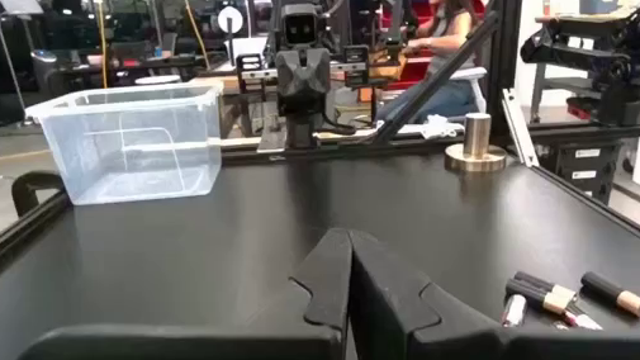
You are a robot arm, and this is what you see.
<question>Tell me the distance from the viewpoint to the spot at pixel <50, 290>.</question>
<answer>42.2 cm</answer>
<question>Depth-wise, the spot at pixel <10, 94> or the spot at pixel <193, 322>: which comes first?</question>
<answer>the spot at pixel <193, 322></answer>
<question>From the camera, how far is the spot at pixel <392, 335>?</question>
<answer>6.7 cm</answer>
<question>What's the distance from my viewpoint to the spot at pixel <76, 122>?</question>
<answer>57.9 cm</answer>
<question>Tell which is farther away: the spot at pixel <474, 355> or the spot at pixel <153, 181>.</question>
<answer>the spot at pixel <153, 181></answer>
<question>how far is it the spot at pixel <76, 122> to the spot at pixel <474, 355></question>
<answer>65.9 cm</answer>
